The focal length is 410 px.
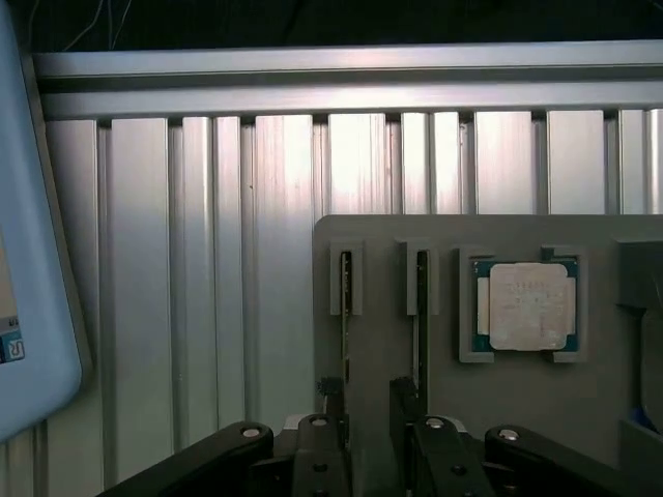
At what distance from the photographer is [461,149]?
22.1 cm

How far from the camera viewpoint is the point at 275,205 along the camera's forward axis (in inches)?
8.73

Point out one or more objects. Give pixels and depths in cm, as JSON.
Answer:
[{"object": "ribbed metal table", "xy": [186, 259], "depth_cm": 22.3}, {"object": "square silver processor", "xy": [525, 307], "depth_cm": 19.8}, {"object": "grey holder", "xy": [580, 414], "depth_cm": 21.1}]

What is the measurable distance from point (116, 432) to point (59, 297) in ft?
0.276

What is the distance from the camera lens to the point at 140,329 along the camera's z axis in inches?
8.73

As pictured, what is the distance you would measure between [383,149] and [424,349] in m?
0.107

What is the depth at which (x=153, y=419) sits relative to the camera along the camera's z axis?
0.728 ft

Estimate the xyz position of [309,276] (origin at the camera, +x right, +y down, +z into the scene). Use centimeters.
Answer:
(-1.1, 1.3, 22.0)

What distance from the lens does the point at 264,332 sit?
22.1 cm

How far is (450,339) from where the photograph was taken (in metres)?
0.211

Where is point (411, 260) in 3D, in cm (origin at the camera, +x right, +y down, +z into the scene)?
(3.8, 0.3, 19.1)

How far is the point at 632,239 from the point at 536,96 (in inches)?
3.60

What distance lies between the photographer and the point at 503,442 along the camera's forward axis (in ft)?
0.326

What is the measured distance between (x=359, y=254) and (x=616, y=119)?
0.165 m

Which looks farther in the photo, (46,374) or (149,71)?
(149,71)

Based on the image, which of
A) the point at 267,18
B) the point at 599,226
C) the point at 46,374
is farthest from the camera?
the point at 267,18

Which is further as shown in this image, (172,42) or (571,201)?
(172,42)

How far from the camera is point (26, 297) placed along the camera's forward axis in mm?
189
